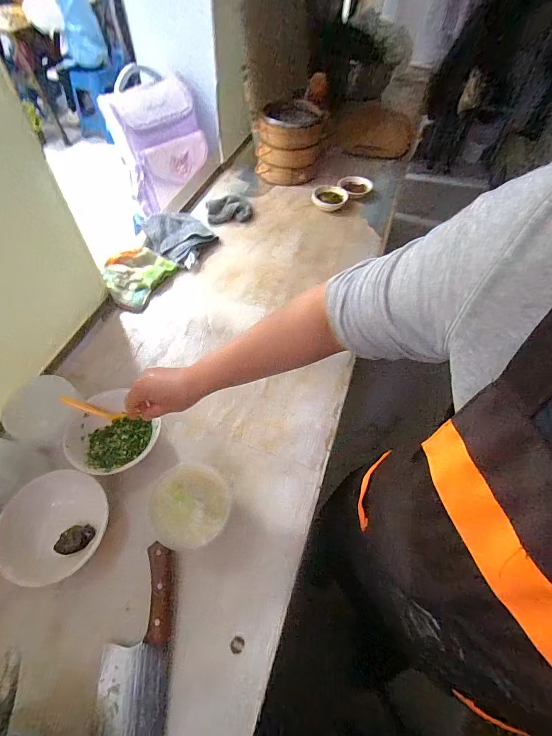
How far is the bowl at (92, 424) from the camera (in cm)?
54.7
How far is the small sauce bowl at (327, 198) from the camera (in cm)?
92.5
